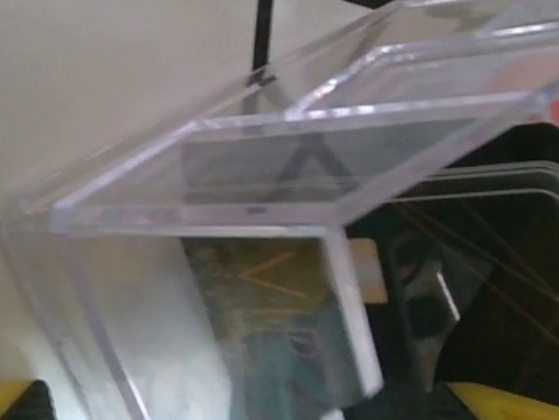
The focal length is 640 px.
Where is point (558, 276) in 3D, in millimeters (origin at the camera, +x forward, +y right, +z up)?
(83, 35, -8)

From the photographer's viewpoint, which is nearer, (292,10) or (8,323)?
(8,323)

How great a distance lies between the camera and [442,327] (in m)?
0.09

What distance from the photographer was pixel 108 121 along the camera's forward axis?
93 millimetres

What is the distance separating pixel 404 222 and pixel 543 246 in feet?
0.06

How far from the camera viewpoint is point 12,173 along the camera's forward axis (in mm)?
84

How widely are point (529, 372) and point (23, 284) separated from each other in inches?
2.81

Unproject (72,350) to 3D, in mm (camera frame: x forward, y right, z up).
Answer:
(95, -31, -21)

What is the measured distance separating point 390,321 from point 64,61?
0.193ft

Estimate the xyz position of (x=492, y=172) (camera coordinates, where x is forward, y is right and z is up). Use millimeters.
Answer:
(80, 26, 5)

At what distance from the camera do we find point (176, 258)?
10.6 centimetres

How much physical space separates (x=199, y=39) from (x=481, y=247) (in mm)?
54

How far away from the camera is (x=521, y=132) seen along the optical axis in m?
0.08

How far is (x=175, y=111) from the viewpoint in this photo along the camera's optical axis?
10.1cm

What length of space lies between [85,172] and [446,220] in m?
0.05

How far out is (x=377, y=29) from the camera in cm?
13.2

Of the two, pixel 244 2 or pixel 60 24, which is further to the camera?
pixel 244 2

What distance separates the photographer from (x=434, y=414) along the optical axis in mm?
93

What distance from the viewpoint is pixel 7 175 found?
8.4 cm
